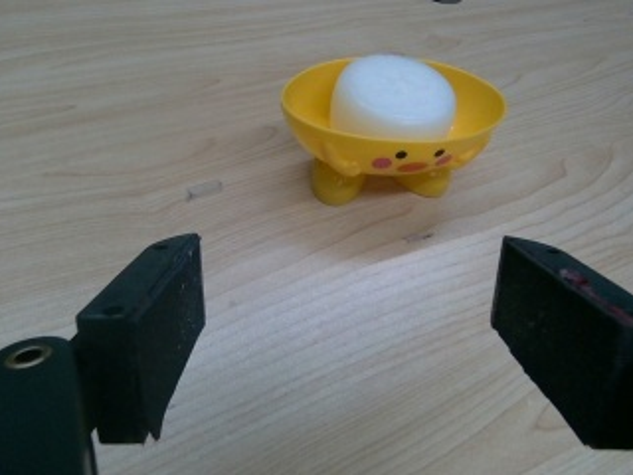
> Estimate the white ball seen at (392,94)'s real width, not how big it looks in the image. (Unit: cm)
6.2cm
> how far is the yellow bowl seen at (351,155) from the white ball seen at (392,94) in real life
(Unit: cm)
3.8cm
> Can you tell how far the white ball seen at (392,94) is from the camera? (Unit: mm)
216mm
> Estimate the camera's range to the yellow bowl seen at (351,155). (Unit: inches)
8.4in
